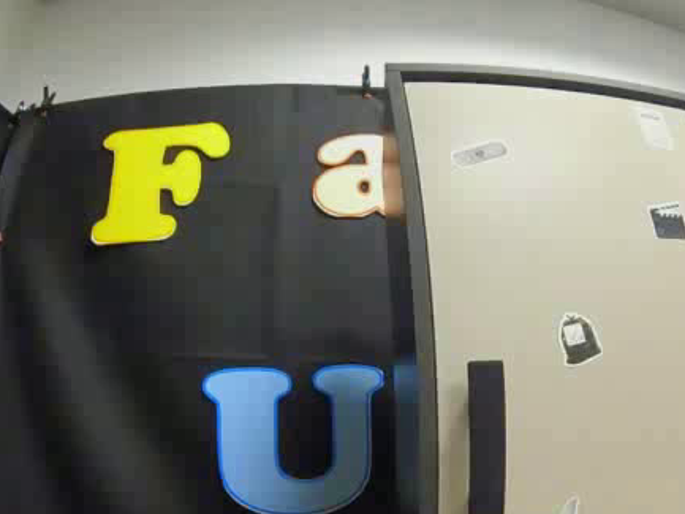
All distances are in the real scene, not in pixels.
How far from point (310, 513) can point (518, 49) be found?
4.683 ft

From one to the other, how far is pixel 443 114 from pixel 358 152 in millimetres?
587

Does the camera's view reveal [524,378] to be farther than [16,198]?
No

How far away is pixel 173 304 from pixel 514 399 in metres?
0.706

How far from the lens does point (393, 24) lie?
4.198 feet

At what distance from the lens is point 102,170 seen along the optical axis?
1016 millimetres

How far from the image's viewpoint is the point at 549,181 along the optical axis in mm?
474

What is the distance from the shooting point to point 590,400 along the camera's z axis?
39.1 centimetres

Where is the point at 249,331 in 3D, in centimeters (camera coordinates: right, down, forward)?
(-17.4, 15.5, 91.9)

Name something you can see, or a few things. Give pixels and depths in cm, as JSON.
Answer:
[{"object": "cabinet", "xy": [584, 397], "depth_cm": 39.3}]

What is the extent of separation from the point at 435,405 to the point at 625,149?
373 millimetres

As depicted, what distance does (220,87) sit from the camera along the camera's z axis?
1.137m

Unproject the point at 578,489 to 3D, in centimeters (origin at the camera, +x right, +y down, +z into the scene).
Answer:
(21.4, 21.5, 36.4)

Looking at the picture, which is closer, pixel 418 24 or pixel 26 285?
pixel 26 285

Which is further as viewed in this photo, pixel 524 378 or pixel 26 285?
pixel 26 285

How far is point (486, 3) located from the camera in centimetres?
135.8

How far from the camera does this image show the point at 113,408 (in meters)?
0.833

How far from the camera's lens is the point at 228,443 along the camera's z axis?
82.9 cm
